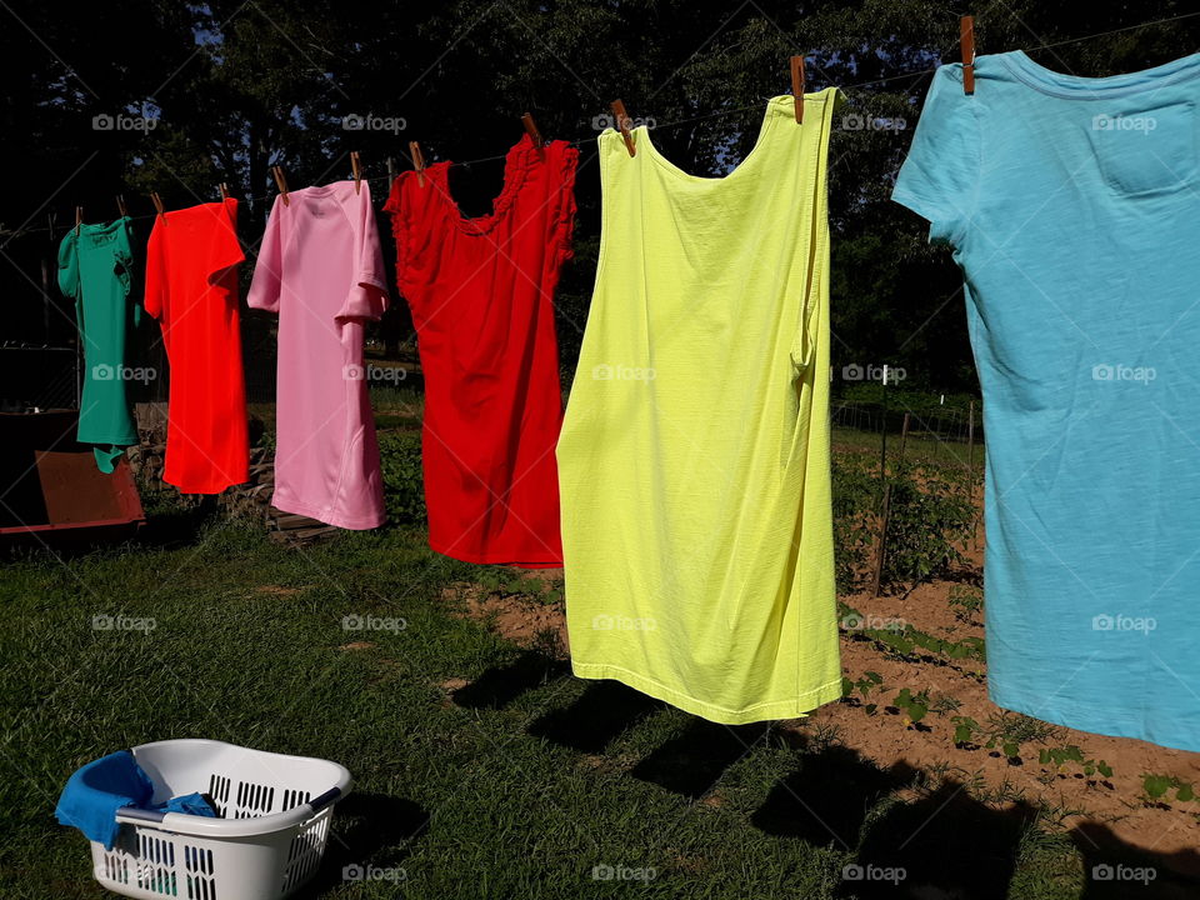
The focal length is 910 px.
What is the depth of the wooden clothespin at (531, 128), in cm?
272.3
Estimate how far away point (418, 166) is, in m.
3.06
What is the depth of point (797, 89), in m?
2.13
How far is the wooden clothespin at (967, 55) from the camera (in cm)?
199.5
